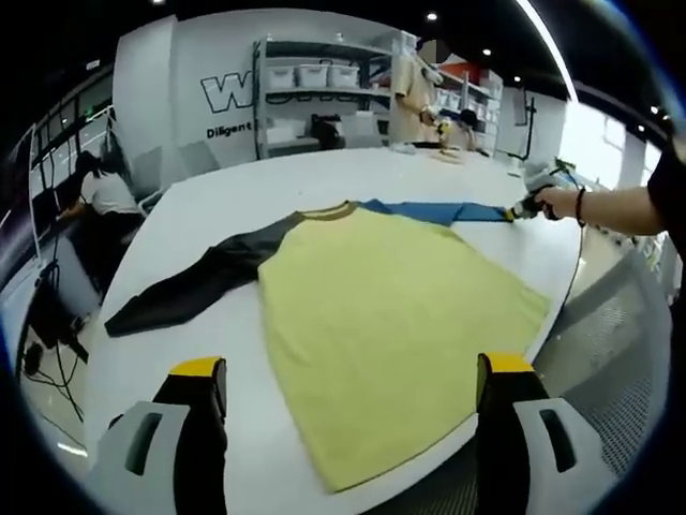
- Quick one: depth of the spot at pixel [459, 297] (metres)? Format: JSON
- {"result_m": 0.27}
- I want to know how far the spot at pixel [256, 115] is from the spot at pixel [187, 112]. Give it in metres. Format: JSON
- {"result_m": 0.84}
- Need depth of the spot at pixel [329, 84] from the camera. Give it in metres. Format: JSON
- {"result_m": 1.80}
